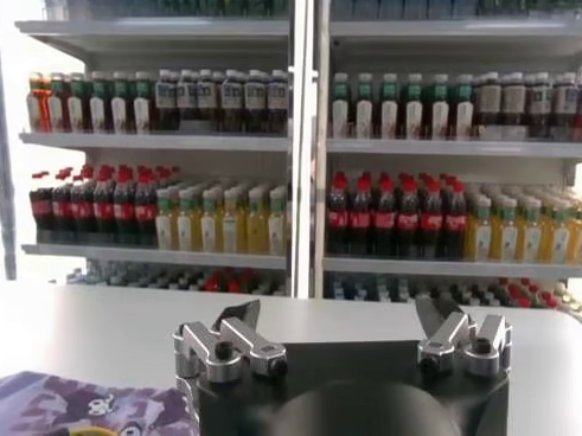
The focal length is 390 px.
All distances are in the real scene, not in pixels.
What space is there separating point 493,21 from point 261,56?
30.46 inches

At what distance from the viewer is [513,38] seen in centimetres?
109.9

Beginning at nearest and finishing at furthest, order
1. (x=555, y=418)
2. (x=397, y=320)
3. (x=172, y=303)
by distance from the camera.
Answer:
(x=555, y=418) → (x=397, y=320) → (x=172, y=303)

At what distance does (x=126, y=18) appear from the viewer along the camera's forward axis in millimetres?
1275

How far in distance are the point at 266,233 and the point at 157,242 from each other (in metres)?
0.367

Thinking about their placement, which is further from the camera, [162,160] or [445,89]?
[162,160]

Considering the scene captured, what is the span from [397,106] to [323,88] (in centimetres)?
23.3

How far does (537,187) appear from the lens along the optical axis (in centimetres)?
127.0

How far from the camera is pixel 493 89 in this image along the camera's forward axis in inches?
42.86

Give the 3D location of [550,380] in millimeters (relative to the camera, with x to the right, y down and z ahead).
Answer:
(293, 184, 412)

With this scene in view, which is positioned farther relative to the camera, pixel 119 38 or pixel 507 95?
pixel 119 38

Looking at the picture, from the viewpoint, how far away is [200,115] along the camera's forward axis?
1.280 meters

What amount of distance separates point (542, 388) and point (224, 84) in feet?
3.702

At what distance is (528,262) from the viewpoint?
1089mm

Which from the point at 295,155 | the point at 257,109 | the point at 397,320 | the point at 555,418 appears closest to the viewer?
the point at 555,418

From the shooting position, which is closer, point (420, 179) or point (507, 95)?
point (507, 95)

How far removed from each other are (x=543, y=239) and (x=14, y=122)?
237.7cm

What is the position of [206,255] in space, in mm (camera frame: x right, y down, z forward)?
(-256, 116, 1245)

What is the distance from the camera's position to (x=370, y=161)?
1449mm

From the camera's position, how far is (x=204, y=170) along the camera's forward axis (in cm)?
157.2

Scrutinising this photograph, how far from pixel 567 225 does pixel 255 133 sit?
965 mm

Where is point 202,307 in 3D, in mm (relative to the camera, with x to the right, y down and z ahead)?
(-139, 141, 636)

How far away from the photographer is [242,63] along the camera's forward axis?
57.87 inches
